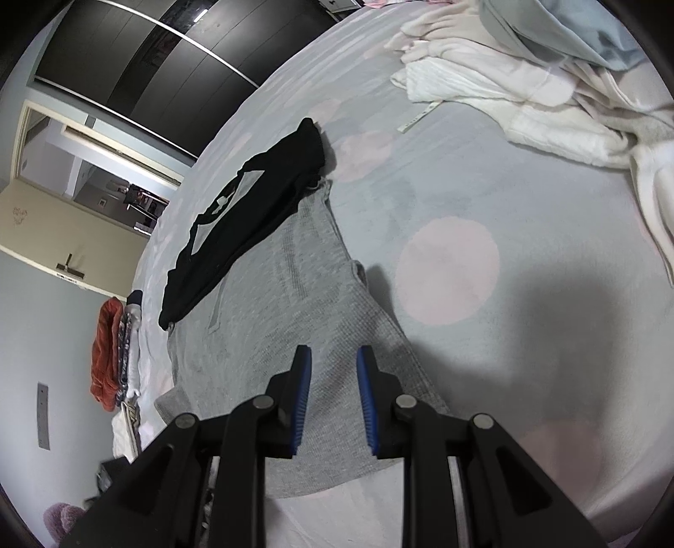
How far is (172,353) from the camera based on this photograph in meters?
0.362

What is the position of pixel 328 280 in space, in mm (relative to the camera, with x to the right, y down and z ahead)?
(-4, -4, 204)

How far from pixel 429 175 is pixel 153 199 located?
184.93 inches

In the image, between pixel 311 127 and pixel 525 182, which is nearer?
pixel 525 182

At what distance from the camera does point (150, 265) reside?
741 millimetres

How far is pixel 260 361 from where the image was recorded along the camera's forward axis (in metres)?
0.223

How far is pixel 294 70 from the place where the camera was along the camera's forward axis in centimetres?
50.0

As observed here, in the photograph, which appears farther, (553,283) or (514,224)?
(514,224)

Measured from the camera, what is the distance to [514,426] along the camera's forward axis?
97mm

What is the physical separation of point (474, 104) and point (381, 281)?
180 millimetres

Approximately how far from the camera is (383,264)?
0.593 ft

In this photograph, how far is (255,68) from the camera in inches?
46.40

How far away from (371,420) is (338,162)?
0.244 m

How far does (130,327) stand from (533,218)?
889 mm

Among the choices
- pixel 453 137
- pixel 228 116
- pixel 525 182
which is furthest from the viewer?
pixel 228 116

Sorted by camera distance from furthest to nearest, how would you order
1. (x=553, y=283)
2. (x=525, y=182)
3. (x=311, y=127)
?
(x=311, y=127) → (x=525, y=182) → (x=553, y=283)

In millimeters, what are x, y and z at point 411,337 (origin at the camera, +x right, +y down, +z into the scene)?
(48, 33, 152)

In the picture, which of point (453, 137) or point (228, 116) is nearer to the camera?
point (453, 137)

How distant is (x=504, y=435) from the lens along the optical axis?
0.055m

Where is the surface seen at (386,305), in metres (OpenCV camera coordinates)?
(0.035, 0.014, 0.170)

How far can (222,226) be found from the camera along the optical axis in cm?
35.0

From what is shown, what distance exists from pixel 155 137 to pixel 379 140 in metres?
1.998
